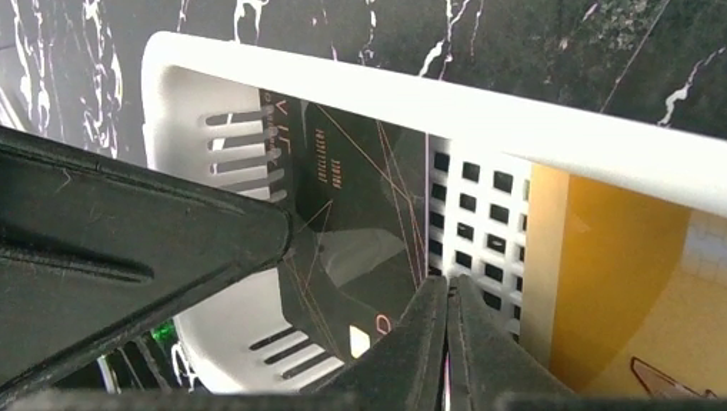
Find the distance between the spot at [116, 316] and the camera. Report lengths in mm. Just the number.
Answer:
148
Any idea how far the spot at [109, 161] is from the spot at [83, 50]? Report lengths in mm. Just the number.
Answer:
242
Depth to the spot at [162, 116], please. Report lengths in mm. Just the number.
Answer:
179
